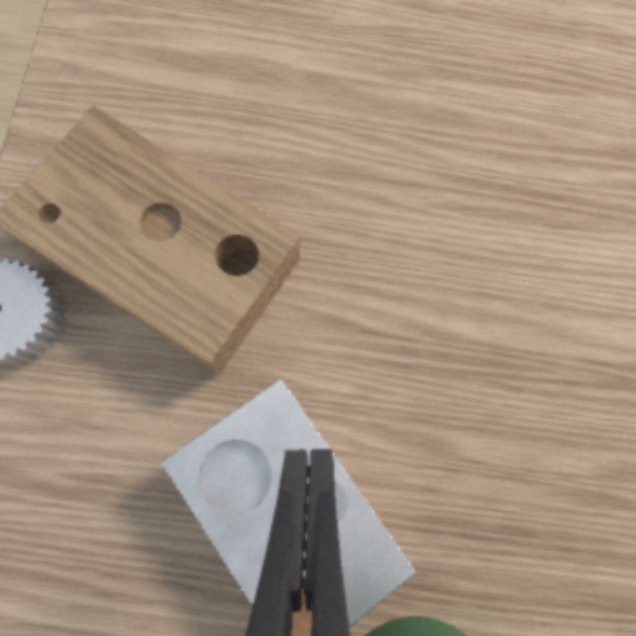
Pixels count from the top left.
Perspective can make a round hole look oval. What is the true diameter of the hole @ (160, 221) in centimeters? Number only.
2.0
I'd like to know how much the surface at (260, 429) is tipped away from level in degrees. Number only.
0
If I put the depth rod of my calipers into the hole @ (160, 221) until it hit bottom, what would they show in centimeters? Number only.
0.7
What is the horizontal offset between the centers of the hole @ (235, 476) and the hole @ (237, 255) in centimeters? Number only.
10.4
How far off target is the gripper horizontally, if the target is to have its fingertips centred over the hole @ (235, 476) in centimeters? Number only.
3.1
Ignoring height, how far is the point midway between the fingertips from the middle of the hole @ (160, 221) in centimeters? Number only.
13.2
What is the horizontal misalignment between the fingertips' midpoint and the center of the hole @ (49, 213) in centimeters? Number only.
16.9
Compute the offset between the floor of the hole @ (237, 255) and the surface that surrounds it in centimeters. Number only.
2.6
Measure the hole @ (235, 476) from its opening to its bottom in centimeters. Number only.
0.7
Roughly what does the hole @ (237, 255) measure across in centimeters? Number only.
2.2
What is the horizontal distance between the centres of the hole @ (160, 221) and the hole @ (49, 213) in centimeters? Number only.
5.3
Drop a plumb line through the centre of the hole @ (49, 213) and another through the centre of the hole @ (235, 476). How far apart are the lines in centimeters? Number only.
15.5
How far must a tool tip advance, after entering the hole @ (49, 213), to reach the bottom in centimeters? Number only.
0.7
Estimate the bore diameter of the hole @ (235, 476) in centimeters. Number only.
3.2
